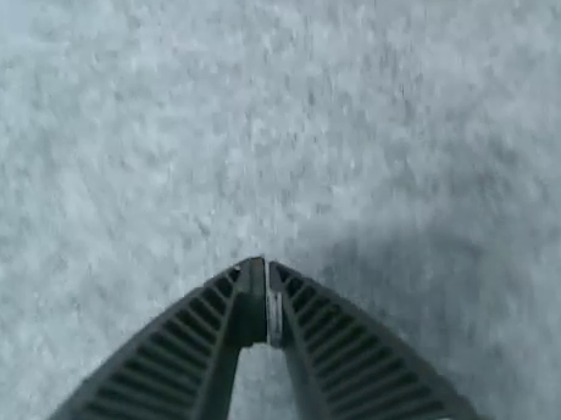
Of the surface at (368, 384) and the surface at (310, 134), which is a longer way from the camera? The surface at (310, 134).
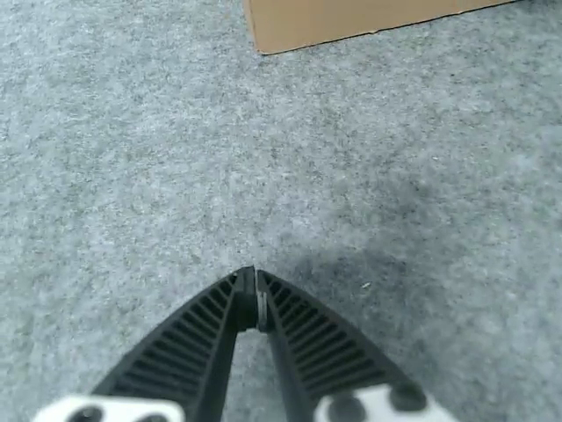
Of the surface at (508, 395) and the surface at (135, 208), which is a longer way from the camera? The surface at (135, 208).
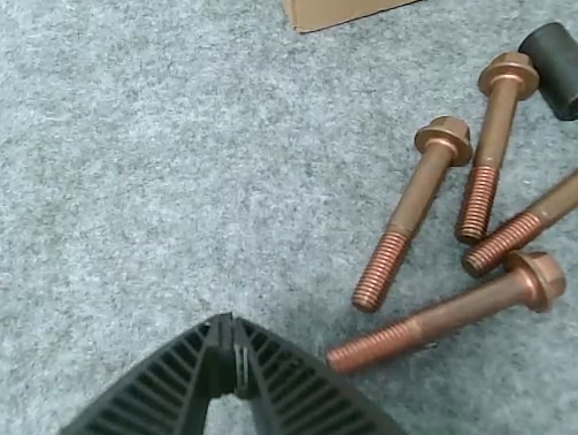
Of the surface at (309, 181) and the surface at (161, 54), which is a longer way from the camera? The surface at (161, 54).
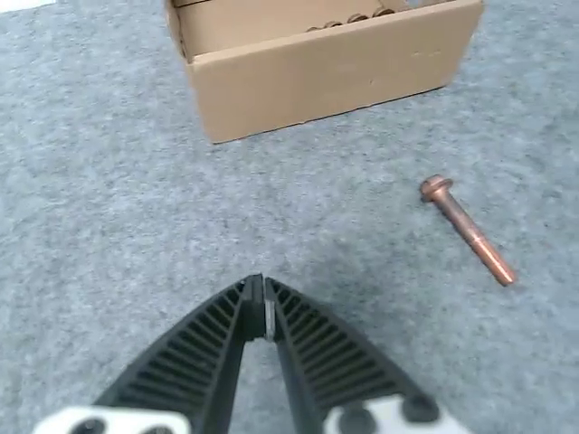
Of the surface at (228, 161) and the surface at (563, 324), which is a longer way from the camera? The surface at (228, 161).
